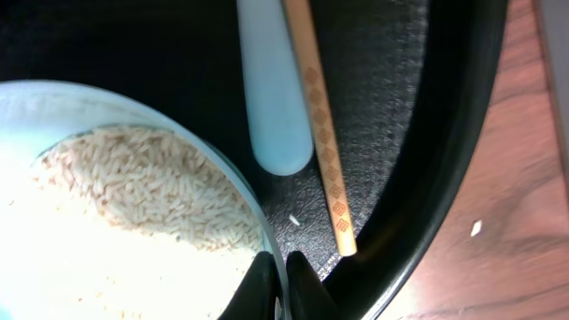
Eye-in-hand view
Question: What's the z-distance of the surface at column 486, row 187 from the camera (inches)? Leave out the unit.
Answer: 4.9

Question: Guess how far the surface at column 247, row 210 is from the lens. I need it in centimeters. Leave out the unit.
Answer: 10.8

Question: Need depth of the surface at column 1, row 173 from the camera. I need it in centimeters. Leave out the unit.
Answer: 10.1

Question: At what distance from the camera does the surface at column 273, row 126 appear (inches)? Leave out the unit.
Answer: 4.2

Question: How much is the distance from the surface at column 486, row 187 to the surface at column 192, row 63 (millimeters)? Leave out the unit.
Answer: 125

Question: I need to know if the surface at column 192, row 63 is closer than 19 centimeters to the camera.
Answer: yes

